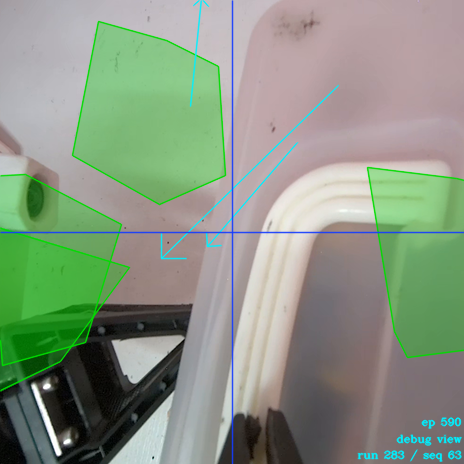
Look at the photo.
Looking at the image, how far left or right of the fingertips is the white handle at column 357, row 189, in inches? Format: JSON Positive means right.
{"right_in": 1.2}

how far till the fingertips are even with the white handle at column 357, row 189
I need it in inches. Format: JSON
{"result_in": 0.8}

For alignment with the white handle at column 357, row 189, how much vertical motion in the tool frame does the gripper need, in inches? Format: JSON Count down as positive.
{"down_in": -2.5}

